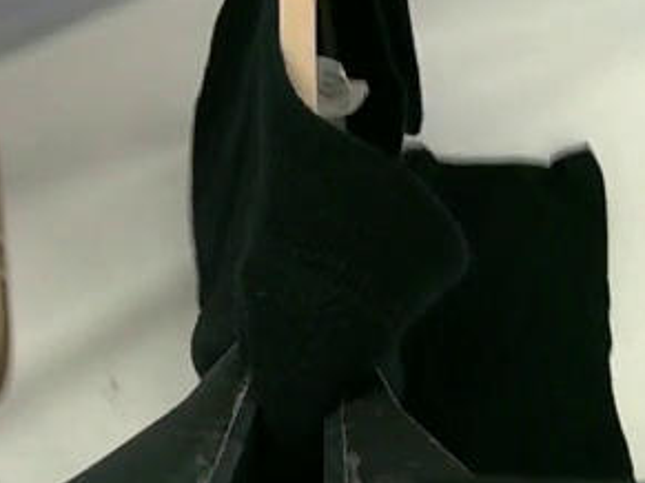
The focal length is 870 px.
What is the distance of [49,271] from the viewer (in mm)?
626

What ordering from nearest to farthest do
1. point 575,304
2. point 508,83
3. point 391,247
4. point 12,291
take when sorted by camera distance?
point 391,247
point 575,304
point 12,291
point 508,83

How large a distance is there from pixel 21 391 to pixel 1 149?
7.63 inches

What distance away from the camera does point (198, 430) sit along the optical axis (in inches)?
3.92

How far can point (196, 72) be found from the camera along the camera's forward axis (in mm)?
685

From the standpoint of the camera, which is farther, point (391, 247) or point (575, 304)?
point (575, 304)

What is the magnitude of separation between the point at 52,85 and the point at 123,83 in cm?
5.7

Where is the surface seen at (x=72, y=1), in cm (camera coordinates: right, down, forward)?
(-20.4, -19.6, 70.8)

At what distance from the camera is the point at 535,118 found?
2.131 feet

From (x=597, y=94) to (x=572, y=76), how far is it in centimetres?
2.3

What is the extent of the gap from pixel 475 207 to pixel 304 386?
0.521 m

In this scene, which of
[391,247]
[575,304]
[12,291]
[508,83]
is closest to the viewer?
[391,247]

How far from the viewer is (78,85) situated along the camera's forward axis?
2.253 ft

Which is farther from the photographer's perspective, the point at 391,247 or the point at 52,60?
the point at 52,60

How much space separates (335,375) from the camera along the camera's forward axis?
11.4 cm

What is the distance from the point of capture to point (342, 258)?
4.66 inches

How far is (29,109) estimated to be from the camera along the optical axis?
0.681 m

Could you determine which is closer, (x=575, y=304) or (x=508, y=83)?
(x=575, y=304)

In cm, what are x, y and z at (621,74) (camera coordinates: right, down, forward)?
(22.8, -12.8, 65.9)

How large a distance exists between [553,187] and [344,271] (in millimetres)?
531

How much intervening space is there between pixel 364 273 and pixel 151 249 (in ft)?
1.723

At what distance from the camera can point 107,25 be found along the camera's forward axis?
708 mm

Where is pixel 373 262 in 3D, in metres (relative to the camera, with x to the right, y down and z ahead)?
(0.007, 0.003, 0.120)
